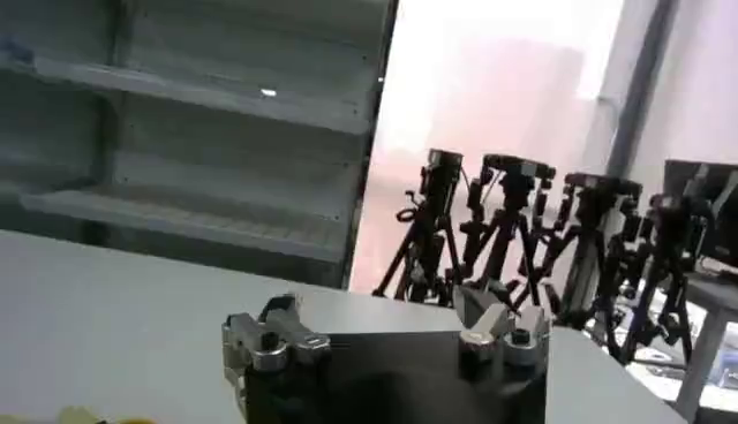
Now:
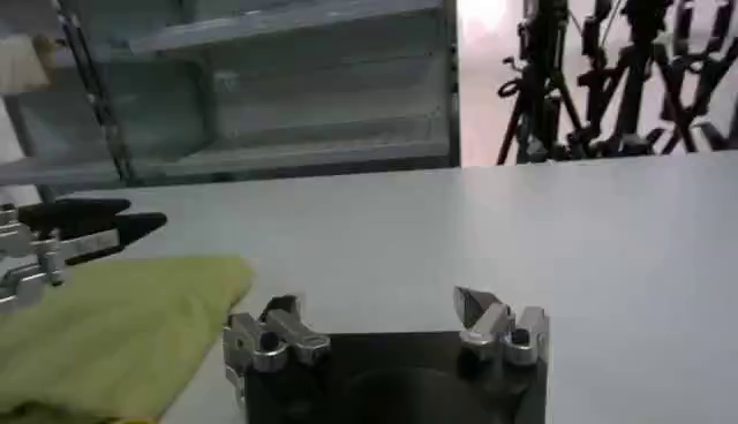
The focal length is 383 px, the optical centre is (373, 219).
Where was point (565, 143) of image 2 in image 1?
[443, 276]
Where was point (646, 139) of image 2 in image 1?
[505, 287]
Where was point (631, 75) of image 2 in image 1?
[500, 233]
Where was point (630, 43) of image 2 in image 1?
[502, 207]
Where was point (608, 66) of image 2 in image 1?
[484, 221]
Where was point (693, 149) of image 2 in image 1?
[538, 303]
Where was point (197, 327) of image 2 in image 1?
out of view
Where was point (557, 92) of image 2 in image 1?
[443, 232]
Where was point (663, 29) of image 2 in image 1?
[526, 204]
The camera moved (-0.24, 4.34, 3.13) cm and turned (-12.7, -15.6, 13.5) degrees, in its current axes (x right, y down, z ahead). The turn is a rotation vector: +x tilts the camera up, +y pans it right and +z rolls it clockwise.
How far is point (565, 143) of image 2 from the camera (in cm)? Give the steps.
Same point in image 1: (443, 276)
Lens distortion: small
With the camera's turn undone = (443, 276) rotated by (12.7, 15.6, -13.5) degrees = (561, 160)
Shift in y = 160 - 143 = 17 px
Pixels from centre = 160 - 219 = -59 px
Depth = (focal length × move down - pixels from centre × move ahead) / shift = (383 × 4.34 - (-59) × 3.13) / 17 = (1662.22 - (-184.67)) / 17 = 1846.89 / 17 = 108.6 cm
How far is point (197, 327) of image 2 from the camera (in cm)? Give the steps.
Same point in image 1: out of view, so can't triangulate
Depth by eye ≈ 29.8 cm
